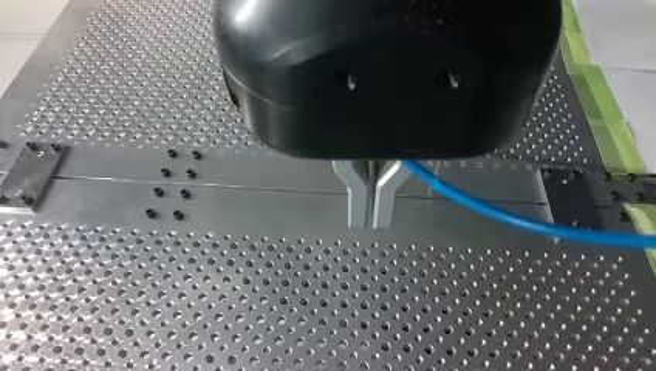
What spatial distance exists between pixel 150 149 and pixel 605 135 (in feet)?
1.902

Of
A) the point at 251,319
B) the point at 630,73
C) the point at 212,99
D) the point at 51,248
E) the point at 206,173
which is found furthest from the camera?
the point at 630,73

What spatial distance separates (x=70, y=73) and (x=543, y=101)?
2.173 ft

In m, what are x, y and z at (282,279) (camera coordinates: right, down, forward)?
(-0.052, 0.081, 0.478)

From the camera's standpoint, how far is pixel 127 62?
0.683 metres

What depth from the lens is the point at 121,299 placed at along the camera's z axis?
0.462 metres

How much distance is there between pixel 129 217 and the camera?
52.0cm

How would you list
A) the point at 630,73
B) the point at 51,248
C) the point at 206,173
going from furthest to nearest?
the point at 630,73
the point at 206,173
the point at 51,248

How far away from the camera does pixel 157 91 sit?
646mm

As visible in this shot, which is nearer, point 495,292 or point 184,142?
point 495,292

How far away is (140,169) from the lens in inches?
22.12

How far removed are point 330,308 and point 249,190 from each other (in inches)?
6.80

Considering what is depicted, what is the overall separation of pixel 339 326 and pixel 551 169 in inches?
12.76

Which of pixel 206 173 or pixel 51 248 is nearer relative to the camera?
pixel 51 248

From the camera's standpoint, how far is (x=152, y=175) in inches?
21.91

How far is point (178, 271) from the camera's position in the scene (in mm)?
485

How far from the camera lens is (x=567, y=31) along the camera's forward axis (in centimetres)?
75.0

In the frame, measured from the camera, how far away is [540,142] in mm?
602

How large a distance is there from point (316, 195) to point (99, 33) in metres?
0.458

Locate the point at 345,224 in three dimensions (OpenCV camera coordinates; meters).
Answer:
(0.014, 0.028, 0.519)

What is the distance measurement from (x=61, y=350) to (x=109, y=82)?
37.9 centimetres

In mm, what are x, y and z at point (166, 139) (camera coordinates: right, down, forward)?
(-210, -76, 592)

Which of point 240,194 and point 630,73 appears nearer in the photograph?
point 240,194
